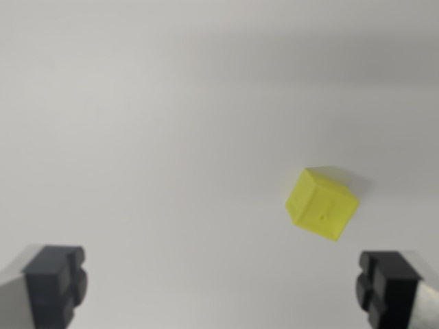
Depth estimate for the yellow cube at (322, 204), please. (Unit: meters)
Approximately 0.379 m.

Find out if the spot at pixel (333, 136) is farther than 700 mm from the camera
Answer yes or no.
no

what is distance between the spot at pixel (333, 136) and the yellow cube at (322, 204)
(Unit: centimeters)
Roughly 8.4 cm.

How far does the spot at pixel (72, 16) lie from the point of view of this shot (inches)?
Somewhere near 14.5 in.

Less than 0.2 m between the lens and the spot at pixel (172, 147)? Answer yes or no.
no

